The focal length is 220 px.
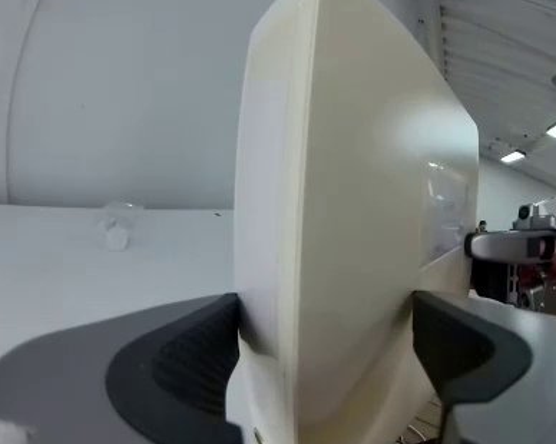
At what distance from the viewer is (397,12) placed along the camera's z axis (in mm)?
877

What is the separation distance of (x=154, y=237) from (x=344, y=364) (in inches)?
17.74

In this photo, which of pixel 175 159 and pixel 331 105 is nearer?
pixel 331 105

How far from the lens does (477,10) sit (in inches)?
29.91

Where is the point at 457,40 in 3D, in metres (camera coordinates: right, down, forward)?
(1.746, -1.876, 1.240)

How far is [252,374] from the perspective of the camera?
3.24 inches

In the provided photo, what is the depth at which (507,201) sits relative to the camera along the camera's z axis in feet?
10.94

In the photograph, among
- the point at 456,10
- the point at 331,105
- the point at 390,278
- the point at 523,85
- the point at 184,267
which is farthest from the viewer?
the point at 523,85

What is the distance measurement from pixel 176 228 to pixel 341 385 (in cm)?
48.8

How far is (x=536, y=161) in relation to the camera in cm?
232.5

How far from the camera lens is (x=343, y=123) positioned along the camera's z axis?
2.23 inches

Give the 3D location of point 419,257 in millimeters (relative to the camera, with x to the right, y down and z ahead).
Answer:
(64, 18, 86)

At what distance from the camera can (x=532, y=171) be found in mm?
2792

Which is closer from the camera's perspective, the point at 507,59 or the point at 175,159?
the point at 175,159

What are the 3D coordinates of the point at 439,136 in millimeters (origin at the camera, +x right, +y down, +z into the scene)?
(82, -44, 86)

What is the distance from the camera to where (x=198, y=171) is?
0.65 meters

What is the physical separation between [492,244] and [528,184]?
21.906 feet

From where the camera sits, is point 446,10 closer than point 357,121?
No

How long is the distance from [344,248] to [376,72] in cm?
6.3

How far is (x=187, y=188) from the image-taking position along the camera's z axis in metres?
0.65

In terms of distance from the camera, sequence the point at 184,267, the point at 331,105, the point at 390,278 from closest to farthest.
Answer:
the point at 331,105
the point at 390,278
the point at 184,267

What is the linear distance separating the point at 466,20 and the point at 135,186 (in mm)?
2632

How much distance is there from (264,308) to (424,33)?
250.5 cm
